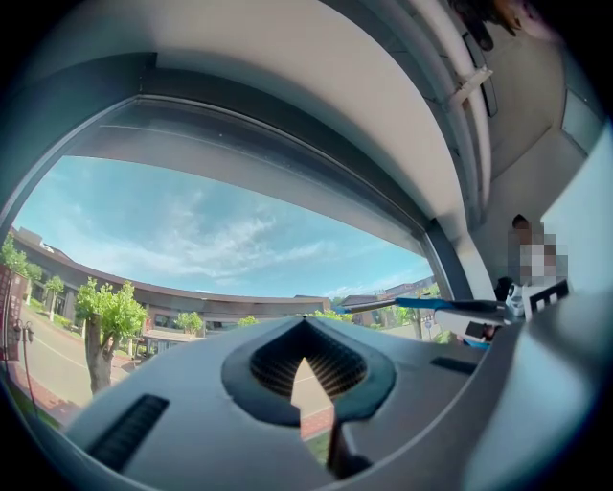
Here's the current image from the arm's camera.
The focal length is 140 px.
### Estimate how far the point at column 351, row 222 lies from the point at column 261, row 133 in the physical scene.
roughly 48.3 centimeters

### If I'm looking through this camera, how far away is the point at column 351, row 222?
Its depth is about 61.4 centimeters.

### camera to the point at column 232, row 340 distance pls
It's about 6.5 centimeters away.

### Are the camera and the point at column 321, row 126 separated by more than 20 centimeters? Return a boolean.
True

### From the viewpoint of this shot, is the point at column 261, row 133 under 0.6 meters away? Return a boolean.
True

